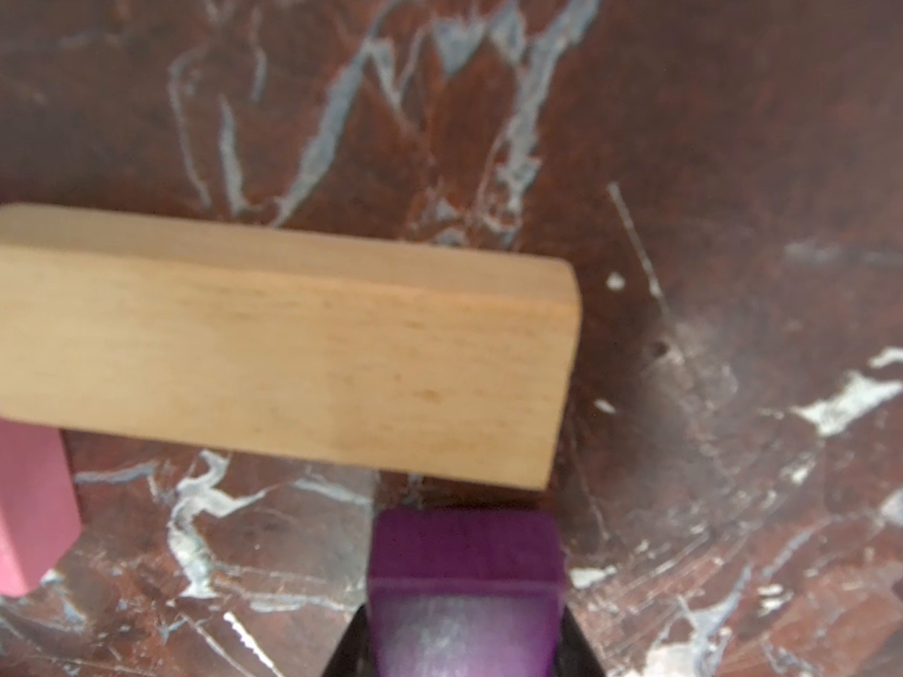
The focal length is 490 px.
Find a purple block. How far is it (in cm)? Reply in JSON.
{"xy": [467, 574], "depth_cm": 7.3}
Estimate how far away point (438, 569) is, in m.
0.073
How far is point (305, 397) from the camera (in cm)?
6.1
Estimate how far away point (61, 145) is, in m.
0.064
